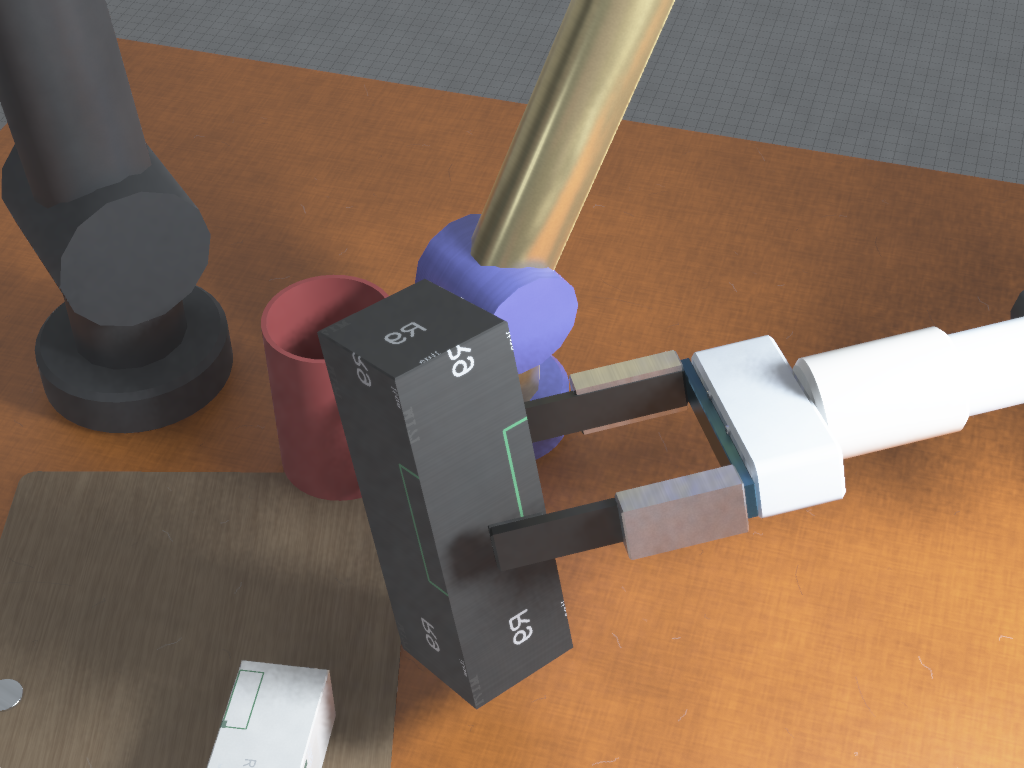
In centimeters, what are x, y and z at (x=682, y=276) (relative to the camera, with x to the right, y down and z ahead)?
(11.9, -7.5, 116.8)

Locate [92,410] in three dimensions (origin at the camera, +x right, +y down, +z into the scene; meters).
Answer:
(-0.262, 0.017, 1.046)

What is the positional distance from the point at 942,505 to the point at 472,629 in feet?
1.112

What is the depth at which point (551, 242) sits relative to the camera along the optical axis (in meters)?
0.954

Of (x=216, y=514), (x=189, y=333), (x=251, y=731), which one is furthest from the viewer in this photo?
(x=189, y=333)

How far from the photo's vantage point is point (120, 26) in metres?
2.691

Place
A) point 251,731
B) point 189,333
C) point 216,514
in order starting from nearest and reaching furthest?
point 251,731, point 216,514, point 189,333

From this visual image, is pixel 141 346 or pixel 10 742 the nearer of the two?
pixel 10 742

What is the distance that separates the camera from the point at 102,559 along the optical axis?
98.3cm

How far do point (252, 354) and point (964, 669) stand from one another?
0.496 metres

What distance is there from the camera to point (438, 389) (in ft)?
2.480

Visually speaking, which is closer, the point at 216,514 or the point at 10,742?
the point at 10,742

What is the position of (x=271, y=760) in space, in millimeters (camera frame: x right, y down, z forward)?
(-119, 187, 831)

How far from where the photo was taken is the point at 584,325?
3.713 feet

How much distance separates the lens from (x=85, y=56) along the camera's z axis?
0.905 m

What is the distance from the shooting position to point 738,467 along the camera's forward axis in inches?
31.18

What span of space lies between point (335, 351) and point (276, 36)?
6.488 feet

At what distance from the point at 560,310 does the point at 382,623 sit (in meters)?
0.207

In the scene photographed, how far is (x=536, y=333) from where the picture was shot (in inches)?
38.46

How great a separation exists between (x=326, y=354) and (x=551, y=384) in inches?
10.67

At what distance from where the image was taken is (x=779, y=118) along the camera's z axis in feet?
8.128

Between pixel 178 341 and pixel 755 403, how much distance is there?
1.358 feet
